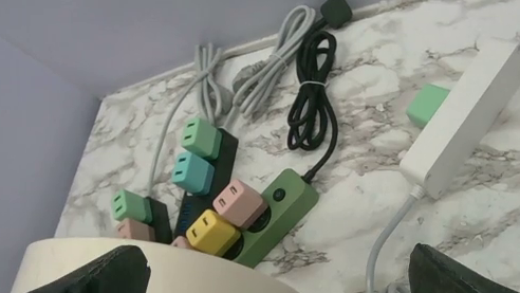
* **the lone green plug @ (427, 105) left-right relation to gripper:** Right
* **the yellow plug @ (212, 232) lateral offset from the jaws:** 0.077m to the left
* **the pink plug @ (239, 202) side relative to gripper (left/right):** Left
* **fingertip distance (the white power strip @ (464, 115)):** 0.324m
* **gripper approach offset of the green power strip @ (282, 207):** 0.235m
* **remaining stroke from fingertips to the lone green plug @ (427, 105):** 0.290m
